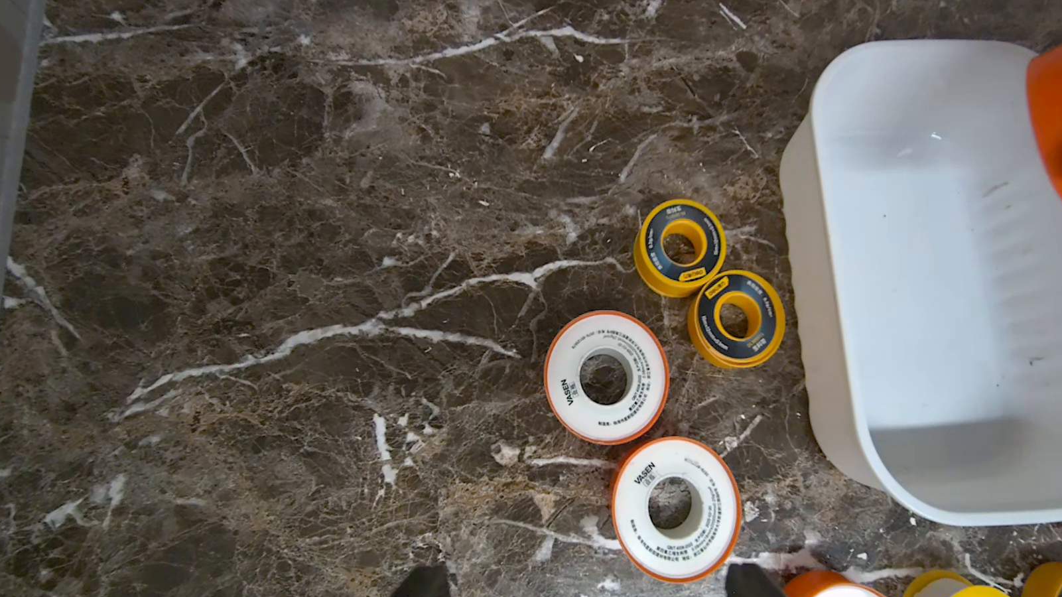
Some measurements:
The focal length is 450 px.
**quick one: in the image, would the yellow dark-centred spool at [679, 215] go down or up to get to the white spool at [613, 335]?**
down

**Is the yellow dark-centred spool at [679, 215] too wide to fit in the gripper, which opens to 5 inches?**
no

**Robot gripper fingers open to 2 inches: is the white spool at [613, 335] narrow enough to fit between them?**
no

